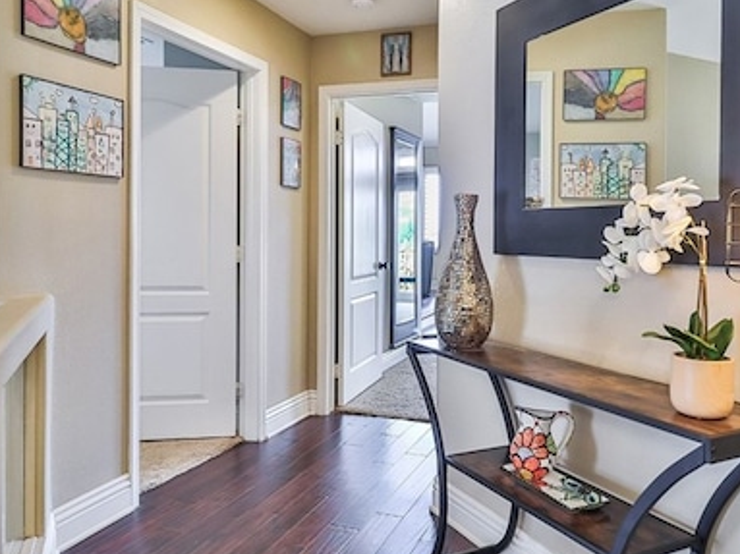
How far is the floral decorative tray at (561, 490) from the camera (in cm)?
173.2
